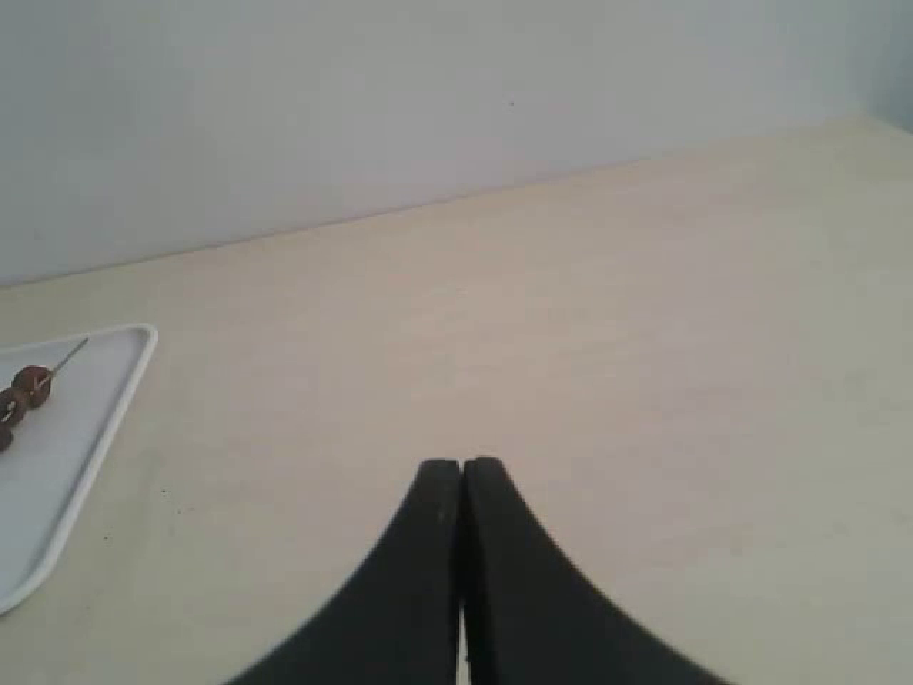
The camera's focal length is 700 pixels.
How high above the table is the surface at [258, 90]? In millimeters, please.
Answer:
About 131 millimeters
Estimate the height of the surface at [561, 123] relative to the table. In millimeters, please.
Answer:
About 51 millimeters
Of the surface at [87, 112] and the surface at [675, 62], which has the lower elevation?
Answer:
The surface at [675, 62]
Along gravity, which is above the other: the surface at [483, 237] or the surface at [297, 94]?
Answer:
The surface at [297, 94]
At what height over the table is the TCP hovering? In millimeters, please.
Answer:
About 176 millimeters
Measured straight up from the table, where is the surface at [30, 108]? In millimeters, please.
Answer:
About 153 millimeters
